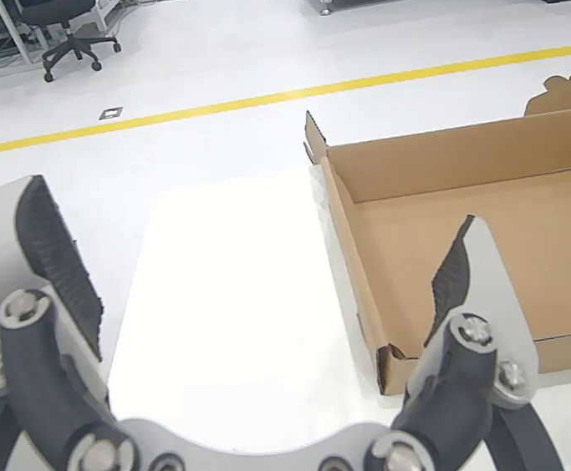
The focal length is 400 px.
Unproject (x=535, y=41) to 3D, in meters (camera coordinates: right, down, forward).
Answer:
(1.385, -1.069, 2.169)

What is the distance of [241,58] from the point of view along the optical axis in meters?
2.49

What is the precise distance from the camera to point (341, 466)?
0.07m

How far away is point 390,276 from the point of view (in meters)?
0.37

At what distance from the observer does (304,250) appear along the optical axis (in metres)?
0.41

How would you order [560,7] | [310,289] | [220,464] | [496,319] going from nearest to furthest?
[220,464] < [496,319] < [310,289] < [560,7]

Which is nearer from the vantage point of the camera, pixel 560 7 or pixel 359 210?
pixel 359 210

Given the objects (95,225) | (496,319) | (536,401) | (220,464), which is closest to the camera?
(220,464)

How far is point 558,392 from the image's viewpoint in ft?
0.94

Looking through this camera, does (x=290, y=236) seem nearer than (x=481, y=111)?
Yes

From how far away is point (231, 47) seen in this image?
264.9 cm

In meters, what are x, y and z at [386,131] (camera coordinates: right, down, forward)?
(0.446, -0.459, 1.764)

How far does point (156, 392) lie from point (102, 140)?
1.96 meters

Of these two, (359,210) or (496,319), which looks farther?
(359,210)

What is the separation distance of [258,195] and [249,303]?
14.8cm

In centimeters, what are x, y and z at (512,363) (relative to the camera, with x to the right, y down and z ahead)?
(4.6, 2.6, 8.6)

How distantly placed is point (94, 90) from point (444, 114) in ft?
6.97

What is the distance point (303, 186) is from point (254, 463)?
424mm

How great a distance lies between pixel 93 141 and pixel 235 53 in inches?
45.60

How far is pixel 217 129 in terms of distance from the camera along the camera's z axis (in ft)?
6.29

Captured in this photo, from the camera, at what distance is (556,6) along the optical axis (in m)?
2.44

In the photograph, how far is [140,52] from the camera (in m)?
2.81

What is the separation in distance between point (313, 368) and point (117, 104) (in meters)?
2.38
